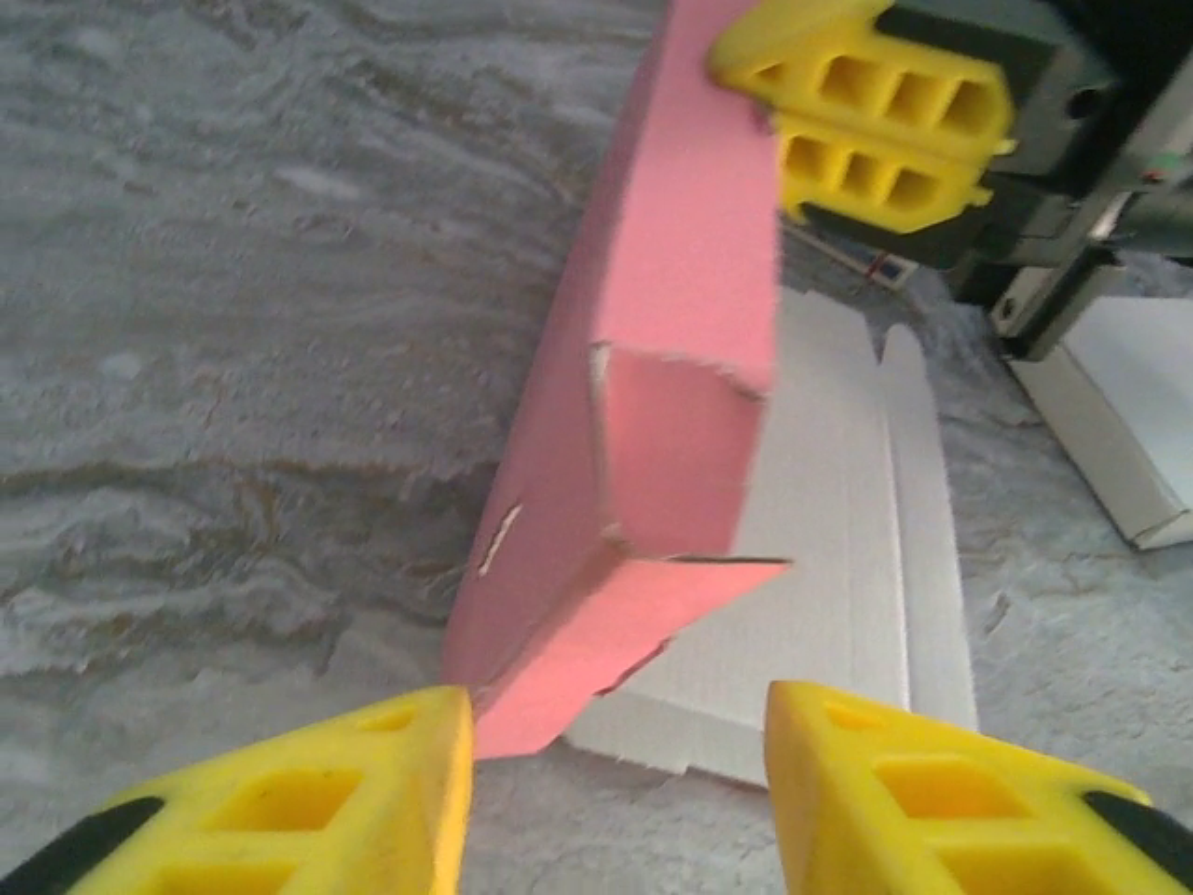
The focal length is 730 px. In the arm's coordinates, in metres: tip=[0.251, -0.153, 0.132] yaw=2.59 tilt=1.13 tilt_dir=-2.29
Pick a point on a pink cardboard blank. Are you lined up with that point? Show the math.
Pink cardboard blank: pixel (606, 530)
Spot straight below the gripper: (460, 858)
Gap right in the image ≈ -0.005 m, after correcting for the viewing angle (in raw pixels, the point is right of the landing spot)
Gap up in the image ≈ 0.020 m
Image right, in the arm's axes = (cos(yaw), sin(yaw)) = (cos(2.59), sin(2.59)) = (-0.852, 0.524)
Image up, in the arm's axes = (-sin(yaw), cos(yaw)) = (-0.524, -0.852)
Move = gap right × image right + gap up × image up = -0.005 × (-0.852, 0.524) + 0.020 × (-0.524, -0.852) = (-0.006, -0.020) m
Goal = tip + move = (0.251, -0.153) + (-0.006, -0.020) = (0.245, -0.173) m
Length of the move = √((-0.006)² + (-0.020)²) = 0.021 m
Lined up (within 0.02 m)? 0.021 ≥ 0.02, so no
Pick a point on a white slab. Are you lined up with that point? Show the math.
White slab: pixel (826, 623)
Spot straight below the gripper: (460, 858)
Gap right in the image ≈ 0.120 m
Gap up in the image ≈ 0.080 m
Image right, in the arm's axes = (cos(yaw), sin(yaw)) = (cos(2.59), sin(2.59)) = (-0.852, 0.524)
Image up, in the arm's axes = (-sin(yaw), cos(yaw)) = (-0.524, -0.852)
Move = gap right × image right + gap up × image up = 0.120 × (-0.852, 0.524) + 0.080 × (-0.524, -0.852) = (-0.144, -0.005) m
Goal = tip + move = (0.251, -0.153) + (-0.144, -0.005) = (0.107, -0.158) m
Length of the move = √((-0.144)² + (-0.005)²) = 0.144 m
Lined up (within 0.02 m)? 0.144 ≥ 0.02, so no
